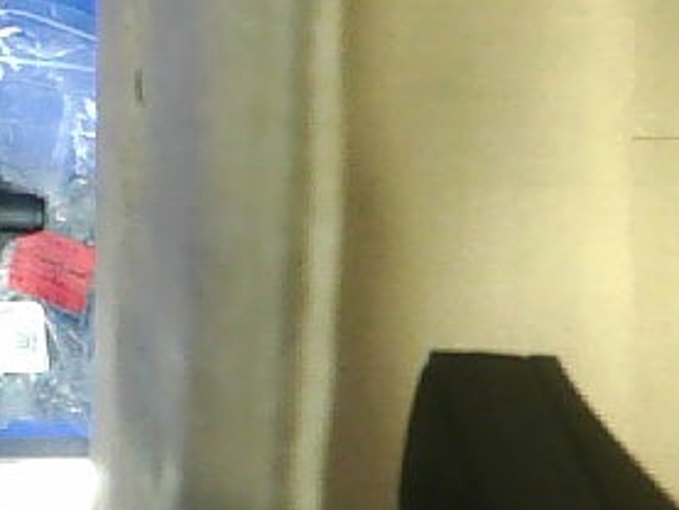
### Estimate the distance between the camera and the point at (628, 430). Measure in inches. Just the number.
13.7

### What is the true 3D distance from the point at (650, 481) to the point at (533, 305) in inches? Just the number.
9.4

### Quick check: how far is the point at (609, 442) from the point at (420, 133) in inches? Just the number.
9.0

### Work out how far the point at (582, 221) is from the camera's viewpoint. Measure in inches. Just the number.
13.4

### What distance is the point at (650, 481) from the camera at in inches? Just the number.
4.0

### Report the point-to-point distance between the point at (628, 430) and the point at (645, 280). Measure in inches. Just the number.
1.6

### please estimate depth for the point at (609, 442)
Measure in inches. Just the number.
4.2

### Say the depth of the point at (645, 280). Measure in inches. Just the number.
13.6

